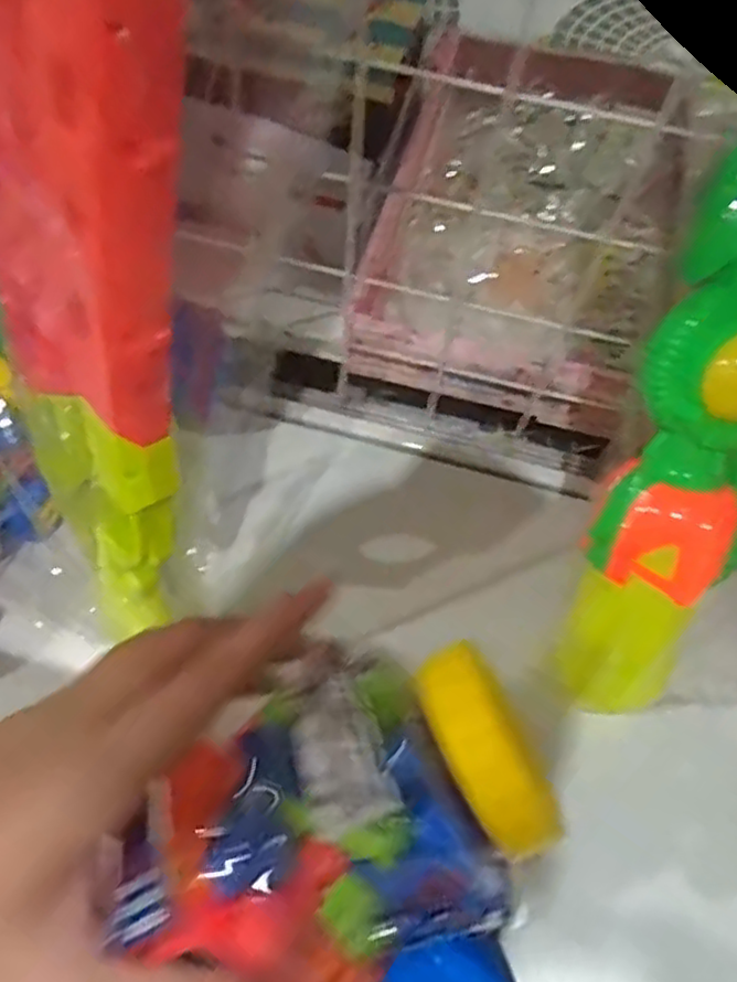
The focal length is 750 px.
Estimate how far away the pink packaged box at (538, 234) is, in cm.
54.6
